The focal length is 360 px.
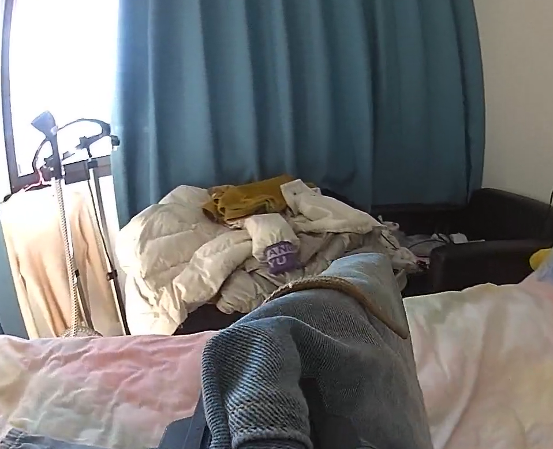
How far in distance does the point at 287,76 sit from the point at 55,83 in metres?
1.072

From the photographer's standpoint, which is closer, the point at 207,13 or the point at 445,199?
the point at 207,13

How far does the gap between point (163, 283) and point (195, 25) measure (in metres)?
1.046

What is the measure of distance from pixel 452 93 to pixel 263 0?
0.972 metres

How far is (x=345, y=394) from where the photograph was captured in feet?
0.368

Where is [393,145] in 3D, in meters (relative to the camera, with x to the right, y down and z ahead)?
(0.533, -0.376, 1.538)

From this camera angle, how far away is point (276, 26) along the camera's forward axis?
1332 mm

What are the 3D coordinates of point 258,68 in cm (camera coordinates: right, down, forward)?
(-6.3, -65.9, 137.9)

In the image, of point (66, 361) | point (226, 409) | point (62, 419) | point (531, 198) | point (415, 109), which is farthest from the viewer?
point (415, 109)

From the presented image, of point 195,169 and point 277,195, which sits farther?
point 195,169

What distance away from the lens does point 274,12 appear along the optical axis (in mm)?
1317

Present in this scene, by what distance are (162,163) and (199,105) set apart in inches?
10.96

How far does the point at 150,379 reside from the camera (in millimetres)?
410

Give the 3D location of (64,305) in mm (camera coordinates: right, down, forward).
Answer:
(-844, 286, 1198)

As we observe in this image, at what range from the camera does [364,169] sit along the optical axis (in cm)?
150.0

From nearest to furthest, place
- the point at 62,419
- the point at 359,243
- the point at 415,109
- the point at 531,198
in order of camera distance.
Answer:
the point at 62,419 < the point at 359,243 < the point at 531,198 < the point at 415,109

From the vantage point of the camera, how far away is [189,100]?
53.26 inches

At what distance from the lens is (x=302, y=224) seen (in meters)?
1.086

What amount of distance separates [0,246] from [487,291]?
5.997 feet

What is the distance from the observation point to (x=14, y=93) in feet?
4.368

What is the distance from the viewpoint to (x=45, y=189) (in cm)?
113.5

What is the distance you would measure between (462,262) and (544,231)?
1.839 ft

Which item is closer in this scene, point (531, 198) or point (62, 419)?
point (62, 419)
